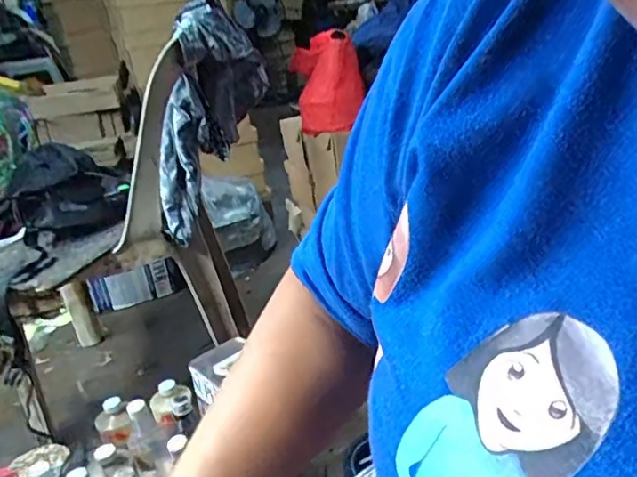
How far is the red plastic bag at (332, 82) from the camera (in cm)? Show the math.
Endpoints: (319, 32), (341, 132)
Real size ≈ 20.8 cm
Apparent size = √((341 - 319)² + (132 - 32)²) = 102 px
Focal length ≈ 550 px
Distance from the camera = focal length × real size / apparent size = 550 × 20.8 / 102 = 112.2 cm
